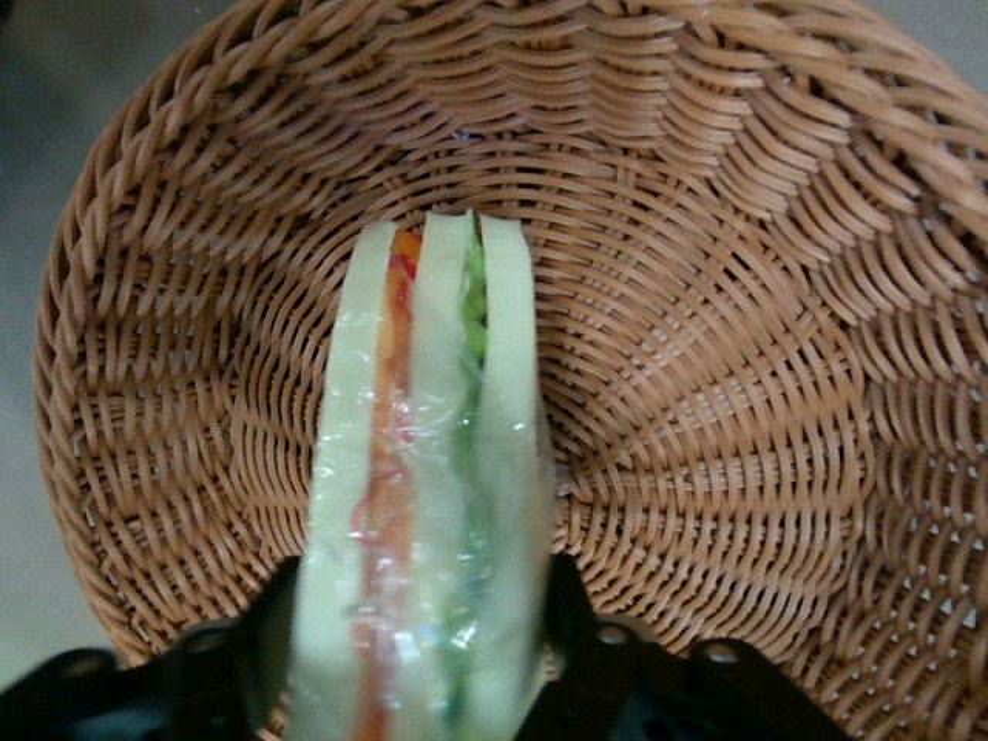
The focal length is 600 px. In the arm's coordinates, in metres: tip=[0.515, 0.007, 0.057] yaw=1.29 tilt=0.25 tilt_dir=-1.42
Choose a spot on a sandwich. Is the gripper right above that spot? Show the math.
Sandwich: pixel (426, 463)
Spot straight below the gripper: (453, 570)
Offset right in the picture ≈ 0.003 m
Offset up in the picture ≈ 0.043 m
Picture right, in the arm's axes = (cos(yaw), sin(yaw)) = (cos(1.29), sin(1.29)) = (0.277, 0.961)
Picture up, in the arm's axes = (-sin(yaw), cos(yaw)) = (-0.961, 0.277)
Move = offset right × picture right + offset up × picture up = 0.003 × (0.277, 0.961) + 0.043 × (-0.961, 0.277) = (-0.040, 0.015) m
New position = tip + move = (0.515, 0.007) + (-0.040, 0.015) = (0.475, 0.022) m
Length of the move = √((-0.040)² + 0.015²) = 0.043 m
Lined up (within 0.02 m)? 0.043 ≥ 0.02, so no
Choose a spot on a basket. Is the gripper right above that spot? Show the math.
Basket: pixel (741, 386)
Spot straight below the gripper: (453, 570)
Offset right in the picture ≈ 0.077 m
Offset up in the picture ≈ 0.044 m
Picture right, in the arm's axes = (cos(yaw), sin(yaw)) = (cos(1.29), sin(1.29)) = (0.277, 0.961)
Picture up, in the arm's axes = (-sin(yaw), cos(yaw)) = (-0.961, 0.277)
Move = offset right × picture right + offset up × picture up = 0.077 × (0.277, 0.961) + 0.044 × (-0.961, 0.277) = (-0.021, 0.086) m
New position = tip + move = (0.515, 0.007) + (-0.021, 0.086) = (0.494, 0.093) m
Length of the move = √((-0.021)² + 0.086²) = 0.089 m
Lined up (within 0.02 m)? 0.089 ≥ 0.02, so no
